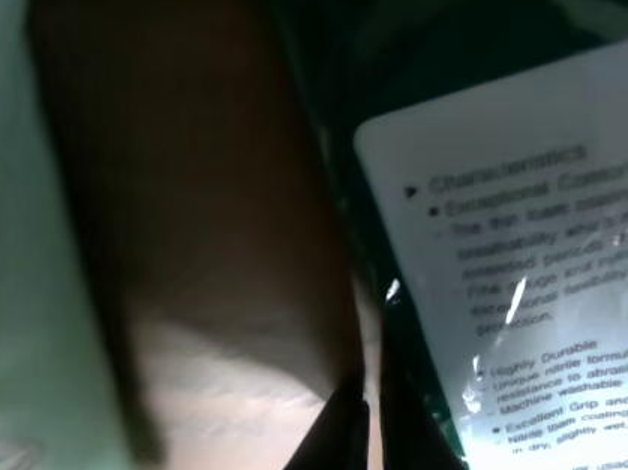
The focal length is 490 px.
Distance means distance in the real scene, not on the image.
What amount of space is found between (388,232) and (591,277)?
0.03 metres

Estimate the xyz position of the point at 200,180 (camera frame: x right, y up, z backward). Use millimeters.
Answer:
(-16, 8, -72)

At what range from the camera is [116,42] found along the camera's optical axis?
63mm

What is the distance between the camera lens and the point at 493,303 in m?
0.07

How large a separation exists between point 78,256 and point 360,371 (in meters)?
0.05

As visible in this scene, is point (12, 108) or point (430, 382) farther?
point (430, 382)

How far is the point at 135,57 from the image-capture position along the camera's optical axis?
2.51 inches

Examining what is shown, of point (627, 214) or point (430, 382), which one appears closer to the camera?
point (627, 214)

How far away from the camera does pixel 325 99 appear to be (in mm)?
62

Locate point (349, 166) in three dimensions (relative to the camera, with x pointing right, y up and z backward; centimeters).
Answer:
(0.5, 0.9, -6.5)

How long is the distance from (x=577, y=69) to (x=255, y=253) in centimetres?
5.2

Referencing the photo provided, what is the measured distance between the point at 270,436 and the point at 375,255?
5.0cm

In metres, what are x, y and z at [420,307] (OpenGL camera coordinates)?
(0.016, -0.011, -0.074)

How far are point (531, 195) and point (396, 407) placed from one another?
3.9 cm

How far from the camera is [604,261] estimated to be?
2.52 inches

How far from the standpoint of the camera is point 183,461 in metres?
0.10

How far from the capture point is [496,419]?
0.273ft

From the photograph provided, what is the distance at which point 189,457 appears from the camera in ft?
0.33

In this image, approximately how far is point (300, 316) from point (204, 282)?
1.7 centimetres

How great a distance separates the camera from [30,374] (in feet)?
0.24
